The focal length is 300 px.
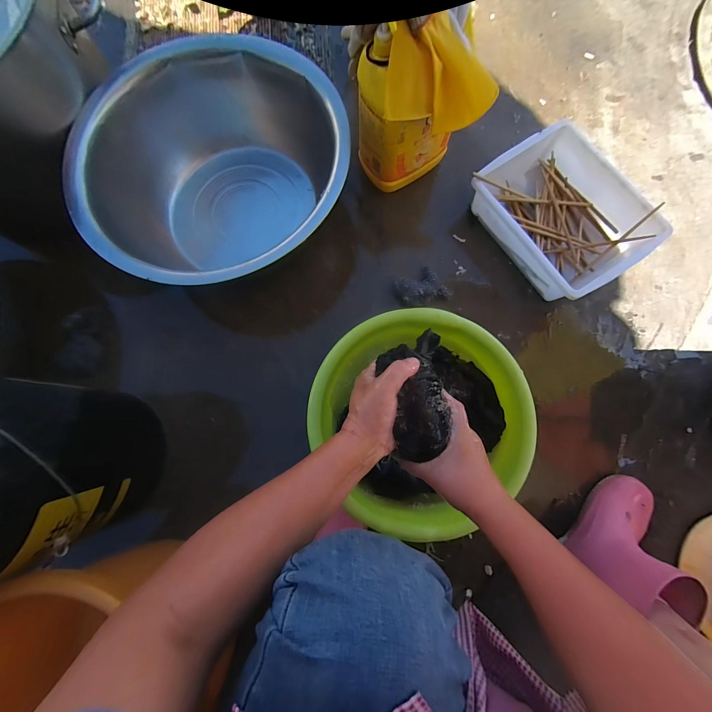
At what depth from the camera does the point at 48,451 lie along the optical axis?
0.37 metres

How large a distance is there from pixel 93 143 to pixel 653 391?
1.22m

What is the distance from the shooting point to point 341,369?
0.51 m

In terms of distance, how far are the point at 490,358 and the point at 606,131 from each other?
70.3 centimetres

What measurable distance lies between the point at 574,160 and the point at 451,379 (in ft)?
1.88

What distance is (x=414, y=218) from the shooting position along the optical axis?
2.352 feet

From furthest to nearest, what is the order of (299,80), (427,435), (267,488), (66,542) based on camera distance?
(299,80) → (66,542) → (427,435) → (267,488)

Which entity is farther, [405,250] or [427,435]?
[405,250]

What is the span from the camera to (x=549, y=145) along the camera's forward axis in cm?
66.0

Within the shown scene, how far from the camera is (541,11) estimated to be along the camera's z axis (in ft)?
2.59

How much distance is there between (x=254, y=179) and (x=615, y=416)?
0.96m

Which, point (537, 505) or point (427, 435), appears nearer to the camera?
point (427, 435)

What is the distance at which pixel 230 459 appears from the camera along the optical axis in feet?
2.13

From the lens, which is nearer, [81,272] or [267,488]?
[267,488]

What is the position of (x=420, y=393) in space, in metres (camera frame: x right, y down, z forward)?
(0.073, 0.042, 0.334)

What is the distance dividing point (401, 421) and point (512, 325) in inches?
18.02

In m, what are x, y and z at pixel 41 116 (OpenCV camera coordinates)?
(-0.629, -0.478, 0.597)

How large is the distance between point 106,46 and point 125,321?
777mm

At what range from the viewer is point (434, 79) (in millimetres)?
465

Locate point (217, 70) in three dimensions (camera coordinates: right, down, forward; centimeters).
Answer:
(-29.4, -60.6, 63.4)

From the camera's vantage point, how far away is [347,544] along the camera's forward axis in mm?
235

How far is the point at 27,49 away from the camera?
1.750ft

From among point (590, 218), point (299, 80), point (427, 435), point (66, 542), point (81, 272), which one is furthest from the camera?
point (81, 272)
